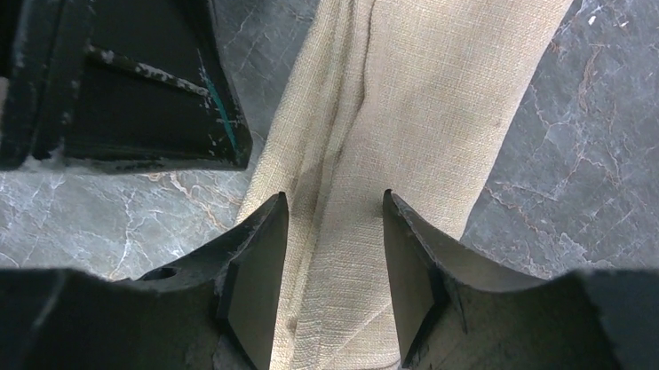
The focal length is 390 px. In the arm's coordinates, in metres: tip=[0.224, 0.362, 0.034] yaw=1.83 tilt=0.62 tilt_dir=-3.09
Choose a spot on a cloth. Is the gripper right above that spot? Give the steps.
Cloth: pixel (439, 17)
Going straight down, the gripper lands at: (335, 201)
Error right in the image ~ 0.042 m
Error up in the image ~ 0.068 m
Image right, in the arm's axes = (cos(yaw), sin(yaw)) = (cos(1.83), sin(1.83)) = (-0.256, 0.967)
Image up, in the arm's axes = (-sin(yaw), cos(yaw)) = (-0.967, -0.256)
Move = error right * image right + error up * image up = 0.042 * (-0.256, 0.967) + 0.068 * (-0.967, -0.256) = (-0.077, 0.023) m
Goal = tip + move = (0.224, 0.362) + (-0.077, 0.023) = (0.147, 0.385) m
Distance to move = sqrt((-0.077)**2 + 0.023**2) = 0.080 m
Lined up (within 0.02 m)? 0.080 >= 0.02, so no
